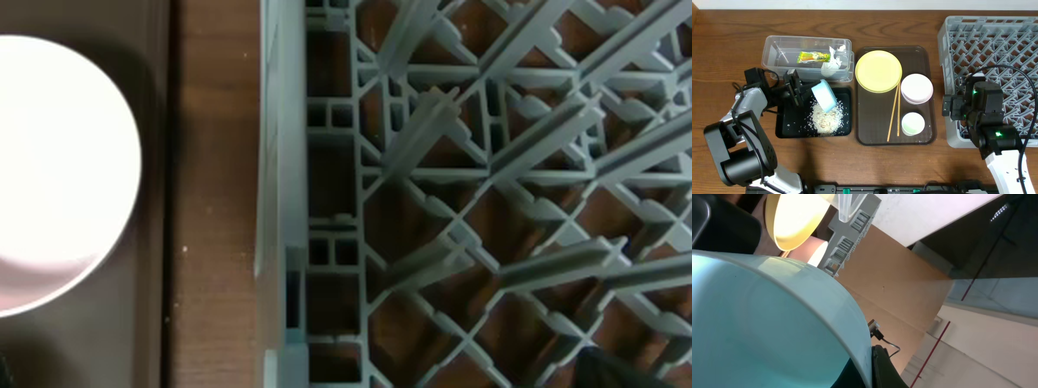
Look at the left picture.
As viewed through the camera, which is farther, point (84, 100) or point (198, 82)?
point (198, 82)

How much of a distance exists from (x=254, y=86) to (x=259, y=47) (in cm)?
2.2

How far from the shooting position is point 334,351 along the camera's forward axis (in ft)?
0.81

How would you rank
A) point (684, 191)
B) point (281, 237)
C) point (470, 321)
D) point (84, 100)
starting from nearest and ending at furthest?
point (281, 237) → point (84, 100) → point (470, 321) → point (684, 191)

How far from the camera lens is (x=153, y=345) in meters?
0.25

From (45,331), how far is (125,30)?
157 mm

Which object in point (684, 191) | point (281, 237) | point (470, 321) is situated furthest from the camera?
point (684, 191)

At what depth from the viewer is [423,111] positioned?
212 millimetres

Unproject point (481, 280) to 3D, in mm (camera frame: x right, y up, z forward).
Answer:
(62, -40, 272)

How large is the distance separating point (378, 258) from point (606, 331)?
11.3 cm

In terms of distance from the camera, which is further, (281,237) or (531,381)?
(531,381)

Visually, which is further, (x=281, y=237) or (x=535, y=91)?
(x=535, y=91)

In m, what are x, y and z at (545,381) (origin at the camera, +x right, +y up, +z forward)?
(0.088, -0.084, 0.262)

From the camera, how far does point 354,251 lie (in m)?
0.26

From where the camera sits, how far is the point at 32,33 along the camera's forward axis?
0.903 feet

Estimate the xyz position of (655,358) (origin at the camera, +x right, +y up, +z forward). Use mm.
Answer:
(143, -77, 278)

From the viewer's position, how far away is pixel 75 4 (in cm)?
28.4

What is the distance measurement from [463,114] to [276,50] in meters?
0.12

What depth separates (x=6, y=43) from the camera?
221mm

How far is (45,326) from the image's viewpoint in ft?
0.79

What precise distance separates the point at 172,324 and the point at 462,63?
193 mm

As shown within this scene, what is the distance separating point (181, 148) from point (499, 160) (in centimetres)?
15.4

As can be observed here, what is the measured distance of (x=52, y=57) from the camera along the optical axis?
0.23 meters
